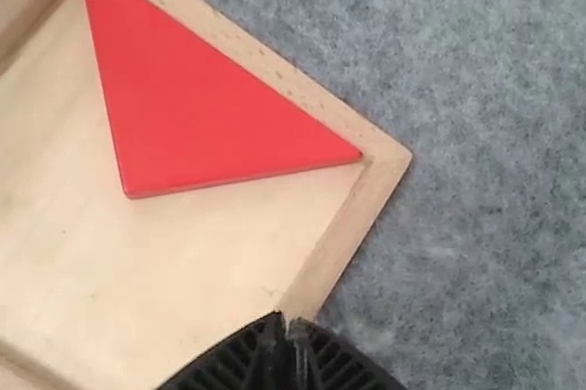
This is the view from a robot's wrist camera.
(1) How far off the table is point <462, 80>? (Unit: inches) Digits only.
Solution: 0.0
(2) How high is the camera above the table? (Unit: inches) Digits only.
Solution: 6.1
